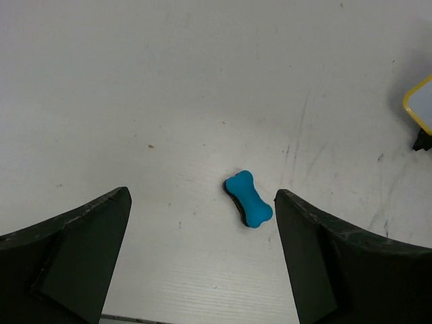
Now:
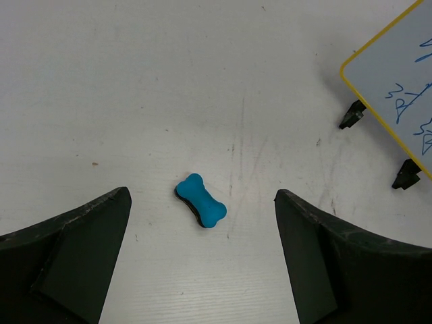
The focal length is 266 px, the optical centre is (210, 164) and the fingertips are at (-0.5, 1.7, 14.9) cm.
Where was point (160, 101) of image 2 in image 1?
[222, 93]
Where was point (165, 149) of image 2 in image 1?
[220, 142]
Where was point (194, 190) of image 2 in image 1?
[242, 187]
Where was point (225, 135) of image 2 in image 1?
[282, 136]
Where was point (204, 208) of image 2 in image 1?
[250, 207]
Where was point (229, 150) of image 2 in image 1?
[283, 152]
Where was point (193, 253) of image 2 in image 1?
[232, 250]
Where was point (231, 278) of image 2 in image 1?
[266, 282]
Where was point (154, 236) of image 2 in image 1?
[197, 226]
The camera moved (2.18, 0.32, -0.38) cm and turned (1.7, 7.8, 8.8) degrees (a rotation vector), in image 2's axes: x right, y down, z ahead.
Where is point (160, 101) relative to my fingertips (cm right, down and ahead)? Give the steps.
Match in image 1: (222, 93)
Lens distortion: small
Corrected for the turn = (222, 93) rotated by (-1.7, -7.8, -8.8) degrees = (175, 103)
Shift in x = 175 − 160 = 15 px
Pixels from centre = 175 − 210 = -35 px
Depth = (focal length × move right − pixels from centre × move ahead) / shift = (266 × 2.18 − (-35) × (-0.38)) / 15 = (579.88 − 13.3) / 15 = 566.58 / 15 = 37.8 cm
Right of the camera = (x − centre x) × depth / focal length = (160 − 210) × 37.8 / 266 = -7.1 cm
Down from the camera = (y − centre y) × depth / focal length = (101 − 164) × 37.8 / 266 = -9.0 cm
Offset = (right, down, depth) − fingertips = (-7.1, -9.0, 37.8) − (-0.5, 1.7, 14.9) = (-6.6, -10.7, 22.9) cm
Would closing now pinch that exact spot? no
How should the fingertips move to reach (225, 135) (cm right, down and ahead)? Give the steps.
Match in image 1: (282, 136)
Lens distortion: small
Corrected for the turn = (282, 136) rotated by (-1.7, -7.8, -8.8) degrees = (240, 137)
Shift in x = 240 − 225 = 15 px
Pixels from centre = 240 − 210 = 30 px
Depth = (focal length × move right − pixels from centre × move ahead) / shift = (266 × 2.18 − 30 × (-0.38)) / 15 = (579.88 − (-11.4)) / 15 = 591.28 / 15 = 39.4 cm
Right of the camera = (x − centre x) × depth / focal length = (225 − 210) × 39.4 / 266 = 2.2 cm
Down from the camera = (y − centre y) × depth / focal length = (135 − 164) × 39.4 / 266 = -4.3 cm
Offset = (right, down, depth) − fingertips = (2.2, -4.3, 39.4) − (-0.5, 1.7, 14.9) = (2.7, -6.0, 24.5) cm
Would closing now pinch that exact spot? no
